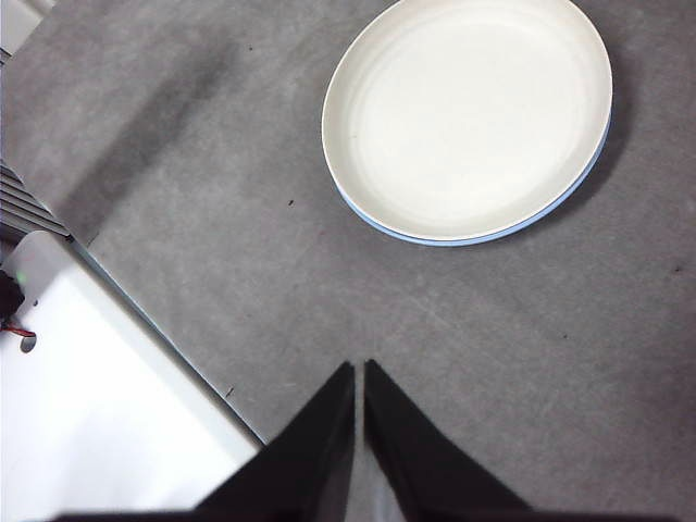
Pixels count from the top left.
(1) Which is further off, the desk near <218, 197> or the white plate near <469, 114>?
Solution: desk
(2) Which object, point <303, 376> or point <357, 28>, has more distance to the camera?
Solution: point <357, 28>
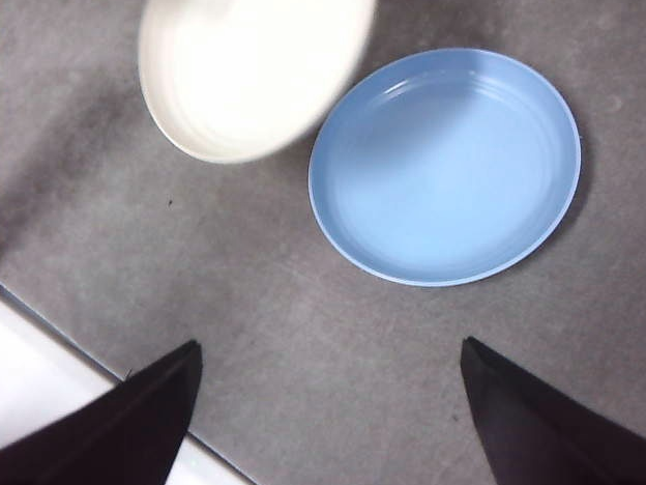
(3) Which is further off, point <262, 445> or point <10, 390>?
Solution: point <10, 390>
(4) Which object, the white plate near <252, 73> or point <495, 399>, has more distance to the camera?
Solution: white plate near <252, 73>
